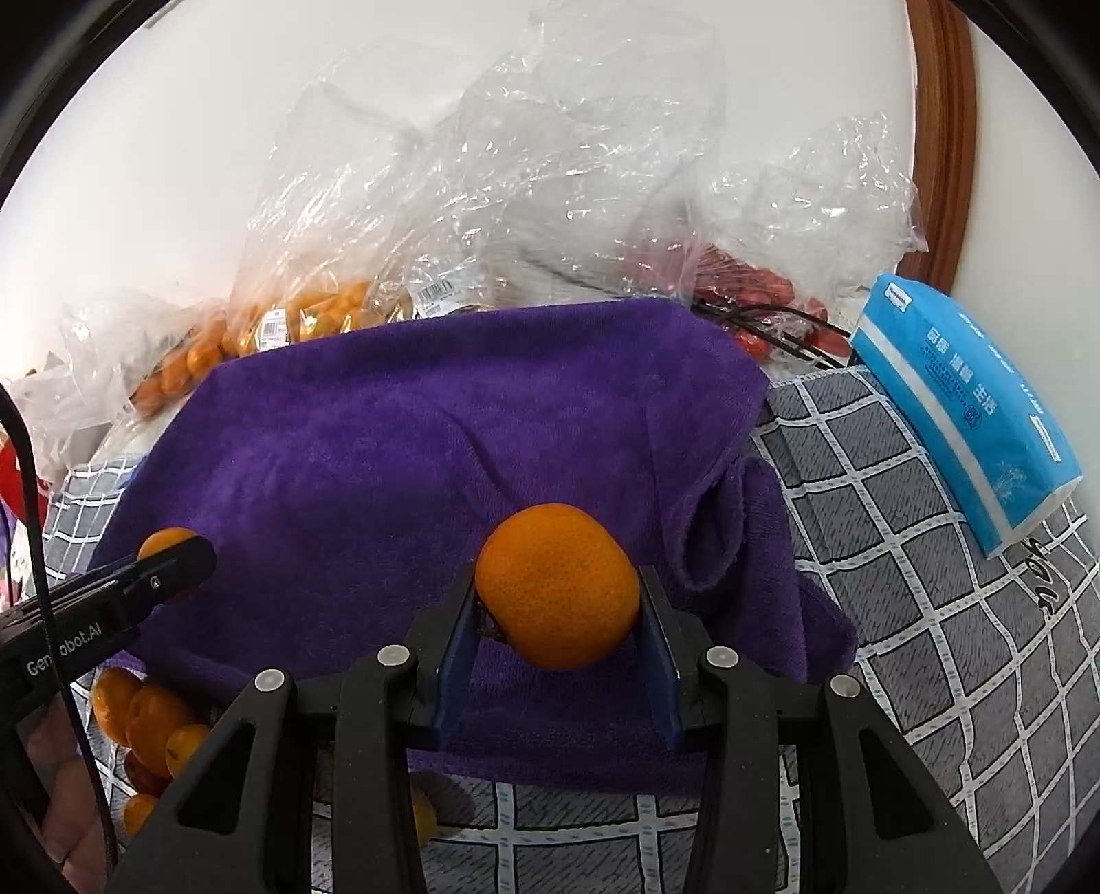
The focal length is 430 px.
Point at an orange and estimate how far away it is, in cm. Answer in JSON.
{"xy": [555, 582], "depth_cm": 9.3}
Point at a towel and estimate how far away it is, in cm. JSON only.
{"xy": [345, 470], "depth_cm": 19.4}
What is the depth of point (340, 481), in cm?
18.9
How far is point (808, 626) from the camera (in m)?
0.11
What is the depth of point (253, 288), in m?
0.28
